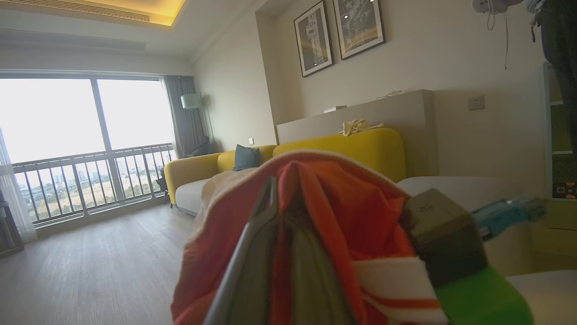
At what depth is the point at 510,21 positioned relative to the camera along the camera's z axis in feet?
3.724

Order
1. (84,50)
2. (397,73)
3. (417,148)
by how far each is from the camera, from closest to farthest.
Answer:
(417,148) → (397,73) → (84,50)

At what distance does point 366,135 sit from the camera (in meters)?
1.346

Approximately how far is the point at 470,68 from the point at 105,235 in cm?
326.6

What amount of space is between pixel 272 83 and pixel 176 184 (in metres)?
1.554

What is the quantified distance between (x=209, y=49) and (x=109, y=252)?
243.9 cm

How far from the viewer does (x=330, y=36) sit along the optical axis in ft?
6.219

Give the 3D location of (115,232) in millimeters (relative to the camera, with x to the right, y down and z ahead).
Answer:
(-1708, 765, 2129)

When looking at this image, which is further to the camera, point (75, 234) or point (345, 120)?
point (75, 234)

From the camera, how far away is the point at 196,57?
120.58 inches

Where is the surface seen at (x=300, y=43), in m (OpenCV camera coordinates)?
(0.132, -1.080, 2.109)

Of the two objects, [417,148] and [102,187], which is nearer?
[417,148]

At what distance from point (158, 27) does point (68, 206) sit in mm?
2340

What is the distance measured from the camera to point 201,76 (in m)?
3.060

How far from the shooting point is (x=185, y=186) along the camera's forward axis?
2.322 metres

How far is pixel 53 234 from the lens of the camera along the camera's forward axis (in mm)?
2320

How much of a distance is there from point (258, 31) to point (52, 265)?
258.5 centimetres

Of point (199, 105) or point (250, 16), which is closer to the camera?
point (250, 16)

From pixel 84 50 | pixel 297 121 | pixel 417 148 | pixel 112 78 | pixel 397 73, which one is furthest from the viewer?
pixel 112 78

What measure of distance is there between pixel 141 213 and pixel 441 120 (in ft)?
10.693

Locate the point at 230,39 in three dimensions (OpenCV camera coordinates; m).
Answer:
(-0.647, -1.320, 2.480)

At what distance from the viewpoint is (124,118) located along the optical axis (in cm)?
293.5

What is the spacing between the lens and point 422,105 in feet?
4.240
